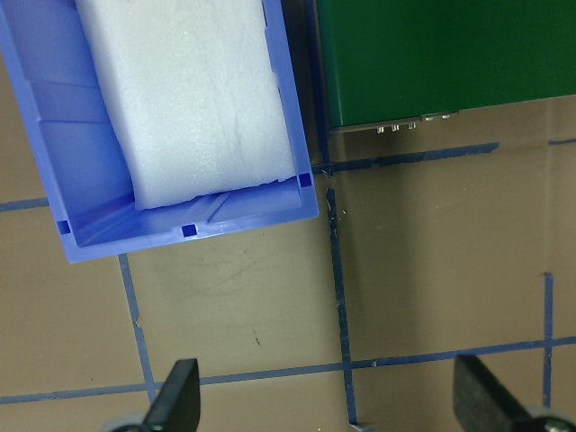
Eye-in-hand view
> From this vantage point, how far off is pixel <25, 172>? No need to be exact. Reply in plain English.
It's roughly 45 cm from the lens.
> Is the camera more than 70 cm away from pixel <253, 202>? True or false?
False.
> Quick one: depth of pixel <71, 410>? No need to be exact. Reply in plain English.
Somewhere near 52 cm.
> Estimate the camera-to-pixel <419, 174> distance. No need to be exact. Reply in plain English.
About 45 cm from the camera.
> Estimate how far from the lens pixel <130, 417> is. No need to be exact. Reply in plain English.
It's roughly 52 cm from the lens.
